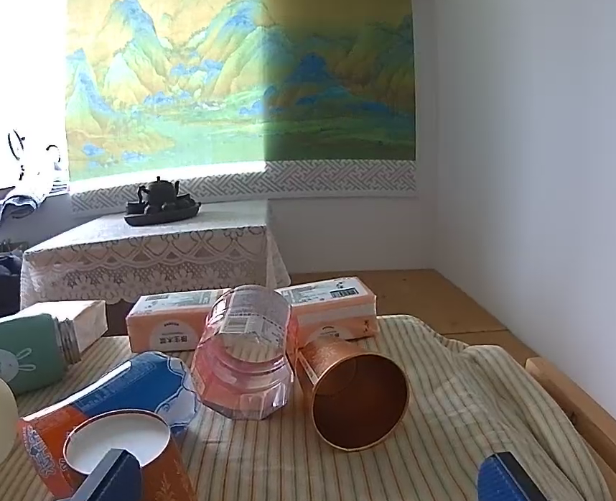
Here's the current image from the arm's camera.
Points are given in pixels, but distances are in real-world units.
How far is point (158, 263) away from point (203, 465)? Around 91.3 cm.
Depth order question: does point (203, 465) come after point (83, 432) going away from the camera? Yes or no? Yes
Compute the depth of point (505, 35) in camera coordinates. 117.3 cm, roughly.
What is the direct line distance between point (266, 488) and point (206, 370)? About 10.5 cm, straight-line.
